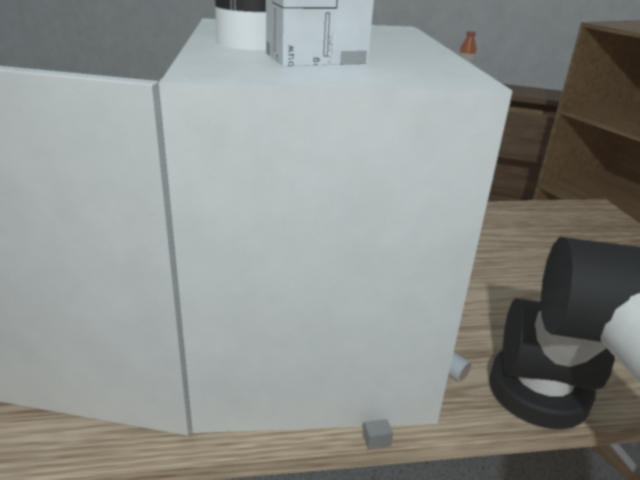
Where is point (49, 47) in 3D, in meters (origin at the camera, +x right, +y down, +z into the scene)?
(-1.829, -1.301, 3.656)

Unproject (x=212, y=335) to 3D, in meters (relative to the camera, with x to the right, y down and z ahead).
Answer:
(-0.122, 0.108, 0.613)

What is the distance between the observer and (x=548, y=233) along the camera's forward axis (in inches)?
47.67

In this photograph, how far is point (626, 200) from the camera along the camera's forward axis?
1.498m

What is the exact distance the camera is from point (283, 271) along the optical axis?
57.9 centimetres

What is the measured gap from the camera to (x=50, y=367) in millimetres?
663

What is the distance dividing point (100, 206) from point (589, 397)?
65.9cm

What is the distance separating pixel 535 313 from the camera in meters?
0.703

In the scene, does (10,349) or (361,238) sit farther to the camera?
(10,349)

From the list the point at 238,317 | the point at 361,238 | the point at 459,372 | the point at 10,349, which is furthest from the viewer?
the point at 459,372

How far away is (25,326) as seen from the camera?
636 mm

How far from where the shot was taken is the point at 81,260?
0.572m

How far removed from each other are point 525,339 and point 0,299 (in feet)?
2.085

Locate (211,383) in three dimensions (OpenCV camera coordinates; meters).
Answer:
(-0.130, 0.172, 0.649)

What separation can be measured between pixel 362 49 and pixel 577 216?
3.064ft

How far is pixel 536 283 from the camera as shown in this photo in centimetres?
103.0

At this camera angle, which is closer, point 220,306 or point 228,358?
point 220,306

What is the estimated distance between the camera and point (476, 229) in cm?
57.4

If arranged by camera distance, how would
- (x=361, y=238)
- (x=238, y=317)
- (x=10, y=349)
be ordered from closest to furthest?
(x=361, y=238)
(x=238, y=317)
(x=10, y=349)

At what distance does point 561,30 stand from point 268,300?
2.707 metres

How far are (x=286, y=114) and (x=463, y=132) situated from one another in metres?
0.170

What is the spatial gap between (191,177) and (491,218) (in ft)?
2.989
